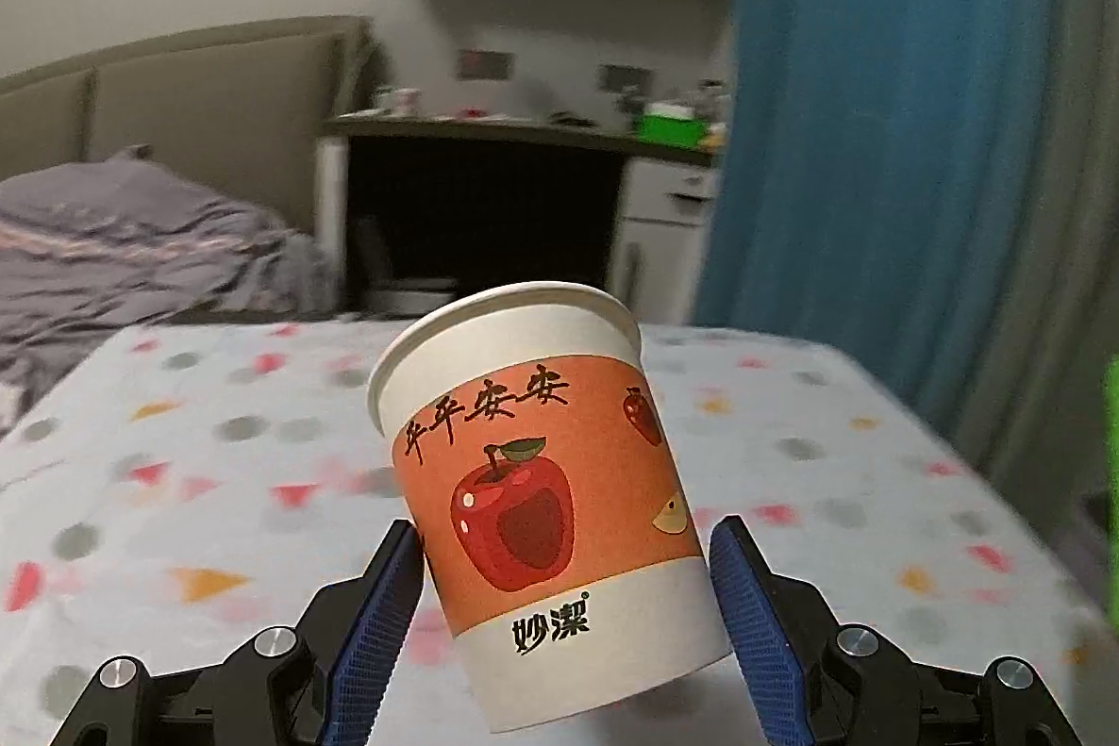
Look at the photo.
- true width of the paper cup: 0.049 meters.
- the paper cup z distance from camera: 0.097 meters.
